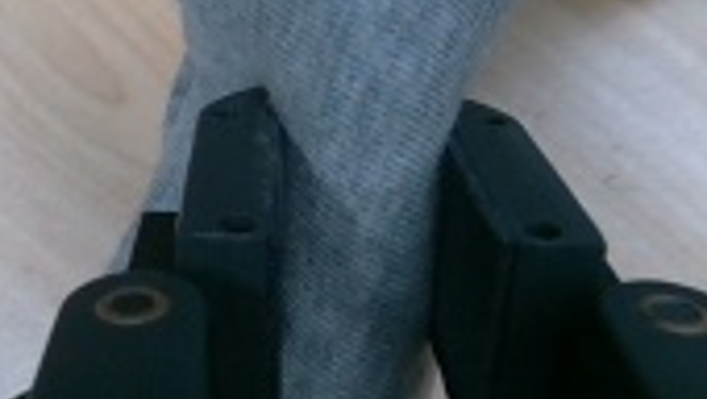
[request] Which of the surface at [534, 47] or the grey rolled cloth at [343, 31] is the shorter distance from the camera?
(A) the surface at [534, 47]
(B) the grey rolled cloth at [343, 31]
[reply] B
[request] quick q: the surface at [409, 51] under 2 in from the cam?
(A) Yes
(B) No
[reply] B
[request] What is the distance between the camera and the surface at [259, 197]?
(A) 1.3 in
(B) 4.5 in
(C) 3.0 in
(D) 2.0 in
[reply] C
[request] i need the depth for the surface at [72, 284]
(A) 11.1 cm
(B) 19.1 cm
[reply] B
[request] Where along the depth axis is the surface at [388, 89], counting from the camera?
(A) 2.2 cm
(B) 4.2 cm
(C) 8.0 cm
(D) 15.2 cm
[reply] C
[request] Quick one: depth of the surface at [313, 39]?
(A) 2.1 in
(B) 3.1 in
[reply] B
